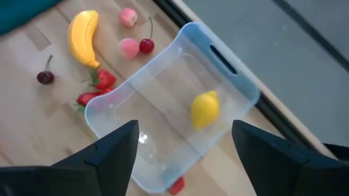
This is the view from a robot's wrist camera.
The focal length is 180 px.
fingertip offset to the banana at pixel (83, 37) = 15.2 centimeters to the left, 4.8 centimeters up and 19.3 centimeters forward.
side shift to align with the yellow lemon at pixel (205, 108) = 3.5 centimeters to the right.
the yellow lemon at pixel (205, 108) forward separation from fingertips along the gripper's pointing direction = 14.5 centimeters.
